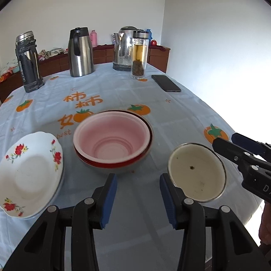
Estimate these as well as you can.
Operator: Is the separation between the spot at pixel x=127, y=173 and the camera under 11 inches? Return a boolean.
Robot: true
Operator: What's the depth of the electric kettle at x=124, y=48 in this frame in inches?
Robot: 20.9 inches
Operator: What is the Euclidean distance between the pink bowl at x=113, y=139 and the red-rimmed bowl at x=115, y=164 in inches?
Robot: 3.6 inches
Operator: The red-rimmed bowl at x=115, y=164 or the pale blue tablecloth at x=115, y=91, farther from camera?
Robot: the pale blue tablecloth
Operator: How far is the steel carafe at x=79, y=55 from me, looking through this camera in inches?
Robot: 18.5 inches
